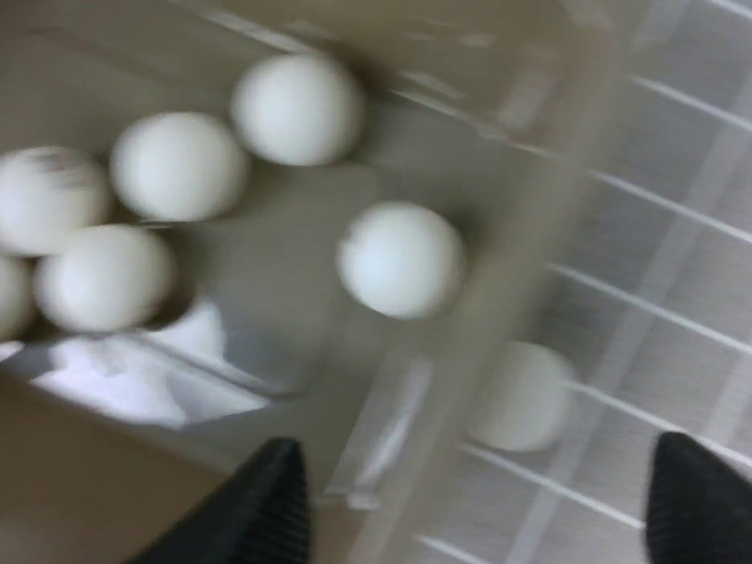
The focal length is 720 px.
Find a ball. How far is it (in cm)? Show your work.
Pixel: (298, 97)
Opposite edges: (298, 54), (298, 165)
Size in pixels = 165 - 54 = 111 px
Real size: about 3.9 cm
Depth = focal length * real size / size in pixels = 720 * 3.9 / 111 = 25.3 cm
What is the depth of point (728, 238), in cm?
28.2
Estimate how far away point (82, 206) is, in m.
0.273
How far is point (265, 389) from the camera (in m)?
0.291
